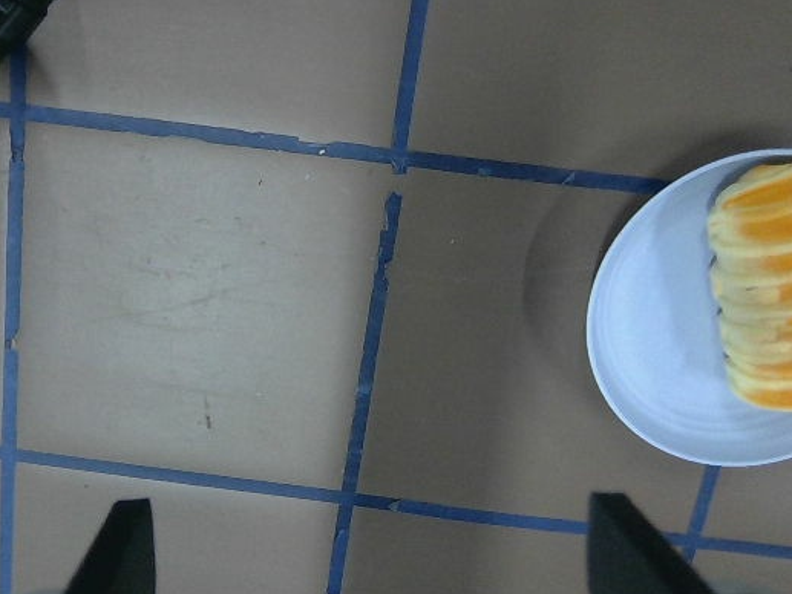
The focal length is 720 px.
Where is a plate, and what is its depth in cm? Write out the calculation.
Location: (653, 336)
Opposite edges: (690, 173), (690, 460)
Size in pixels = 460 - 173 = 287 px
Physical size ≈ 18.8 cm
Depth = focal length × physical size / size in pixels = 720 × 18.8 / 287 = 47.2 cm
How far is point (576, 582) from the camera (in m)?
0.522
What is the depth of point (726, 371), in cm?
45.7
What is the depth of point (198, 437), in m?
0.503
